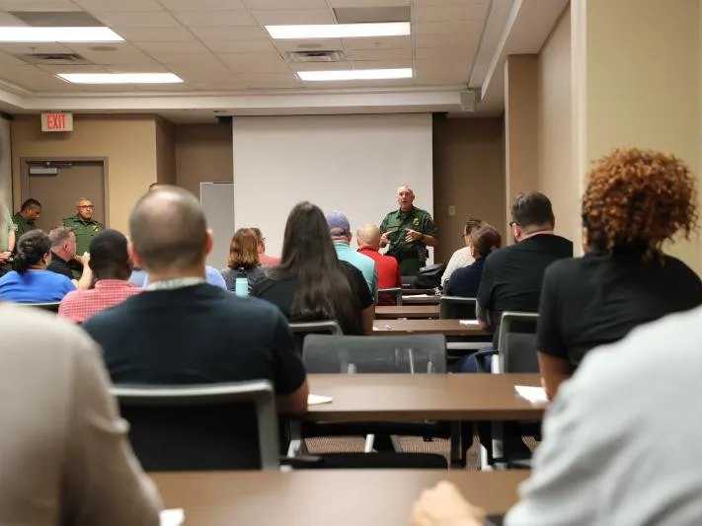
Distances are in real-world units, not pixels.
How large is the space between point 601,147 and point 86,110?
827 centimetres

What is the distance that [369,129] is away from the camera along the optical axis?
11.0 m

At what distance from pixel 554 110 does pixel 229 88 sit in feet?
15.6

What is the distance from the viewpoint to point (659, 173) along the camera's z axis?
2.09 metres

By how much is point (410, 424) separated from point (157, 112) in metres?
8.85

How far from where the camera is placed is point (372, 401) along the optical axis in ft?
7.00

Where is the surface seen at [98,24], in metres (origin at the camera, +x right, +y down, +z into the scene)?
(-2.27, -2.14, 7.04)

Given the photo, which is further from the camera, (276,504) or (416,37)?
(416,37)

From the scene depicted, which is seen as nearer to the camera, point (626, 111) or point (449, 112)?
point (626, 111)

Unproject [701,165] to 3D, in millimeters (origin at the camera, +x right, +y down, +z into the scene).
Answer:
(1763, -492, 3898)

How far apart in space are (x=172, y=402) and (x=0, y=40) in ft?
23.3

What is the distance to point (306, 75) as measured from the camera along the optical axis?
9.40 meters

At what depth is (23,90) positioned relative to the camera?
998cm

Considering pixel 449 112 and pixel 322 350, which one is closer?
pixel 322 350

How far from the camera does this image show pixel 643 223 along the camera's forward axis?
2.08m

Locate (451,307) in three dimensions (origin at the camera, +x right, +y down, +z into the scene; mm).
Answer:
(635, 280, 4909)

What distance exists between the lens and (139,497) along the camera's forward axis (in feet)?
2.98

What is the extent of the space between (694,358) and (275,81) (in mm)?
9535

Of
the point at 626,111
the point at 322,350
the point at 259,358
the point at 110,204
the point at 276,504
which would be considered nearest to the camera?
the point at 276,504

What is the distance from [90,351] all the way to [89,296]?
112 inches

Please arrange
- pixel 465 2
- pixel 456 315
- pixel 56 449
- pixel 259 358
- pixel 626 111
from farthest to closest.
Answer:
pixel 465 2 > pixel 456 315 > pixel 626 111 > pixel 259 358 > pixel 56 449

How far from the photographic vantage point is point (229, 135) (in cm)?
1216

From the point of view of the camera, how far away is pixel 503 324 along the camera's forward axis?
337 cm
